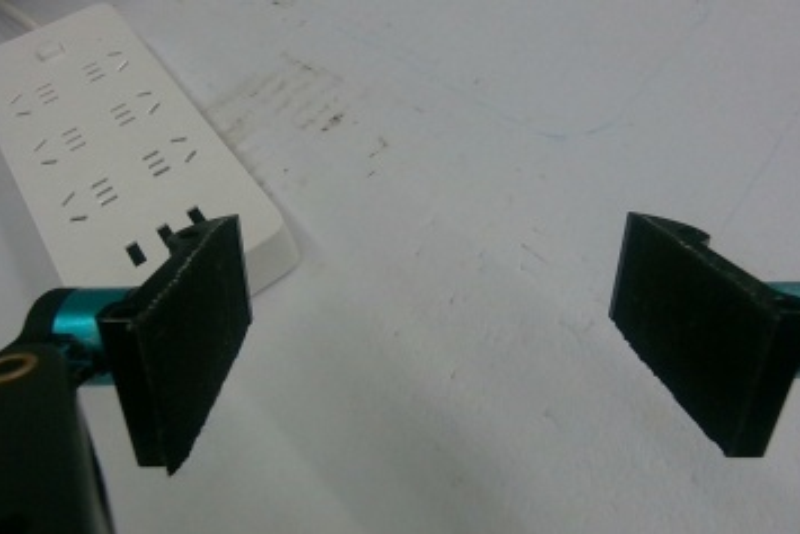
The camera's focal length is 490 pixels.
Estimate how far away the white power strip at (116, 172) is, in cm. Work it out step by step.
Actual span ≈ 8.4 cm
Opposite edges: (33, 212), (210, 129)
Span in the image = √((210 - 33)² + (212 - 129)²) = 195 px
Depth = focal length × actual span / span in the image = 490 × 8.4 / 195 = 21.1 cm
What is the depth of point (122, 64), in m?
0.259
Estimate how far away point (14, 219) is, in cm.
24.8
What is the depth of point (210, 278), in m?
0.094
